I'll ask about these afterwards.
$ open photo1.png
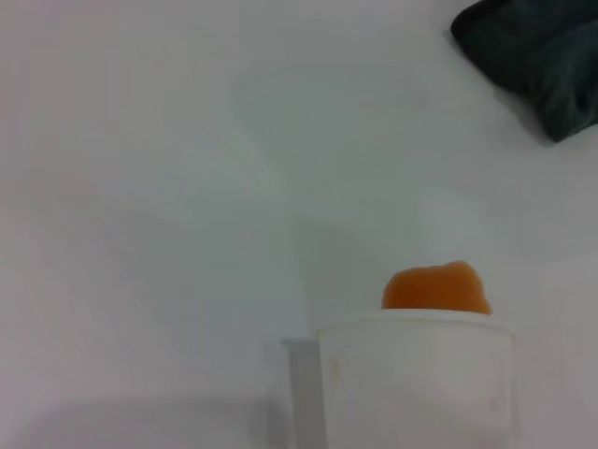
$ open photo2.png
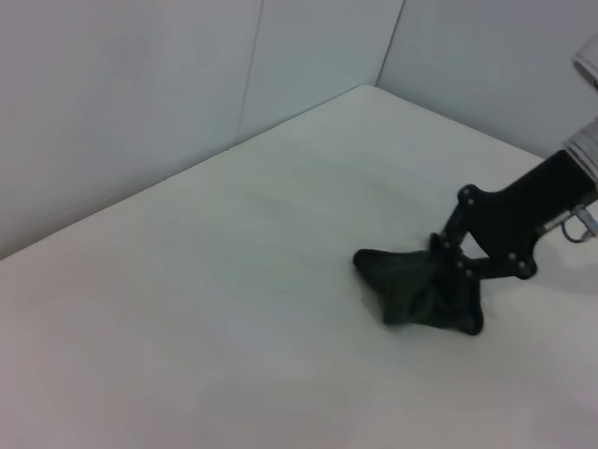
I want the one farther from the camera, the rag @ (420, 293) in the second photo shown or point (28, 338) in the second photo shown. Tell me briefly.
Looks like the rag @ (420, 293) in the second photo shown.

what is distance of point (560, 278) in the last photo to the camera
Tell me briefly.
Close to 59.8 centimeters.

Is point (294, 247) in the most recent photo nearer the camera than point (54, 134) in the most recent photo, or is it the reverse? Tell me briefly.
The nearer one is point (54, 134) in the most recent photo.

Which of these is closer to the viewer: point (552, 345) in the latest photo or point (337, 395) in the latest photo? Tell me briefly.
Point (337, 395) in the latest photo is in front.

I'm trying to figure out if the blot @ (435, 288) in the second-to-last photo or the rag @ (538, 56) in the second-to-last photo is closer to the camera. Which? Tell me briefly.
The closer one is the blot.

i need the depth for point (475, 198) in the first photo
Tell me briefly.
28.4 centimeters, roughly.

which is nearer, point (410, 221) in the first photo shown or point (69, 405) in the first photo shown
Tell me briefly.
Closer: point (69, 405) in the first photo shown

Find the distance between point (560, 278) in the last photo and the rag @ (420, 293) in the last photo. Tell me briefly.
~20.0 centimeters

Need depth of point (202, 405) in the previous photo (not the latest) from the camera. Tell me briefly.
I'd say 23.4 centimeters.

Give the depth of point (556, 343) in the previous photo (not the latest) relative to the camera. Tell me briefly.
The camera is 25.3 centimeters from point (556, 343) in the previous photo (not the latest).

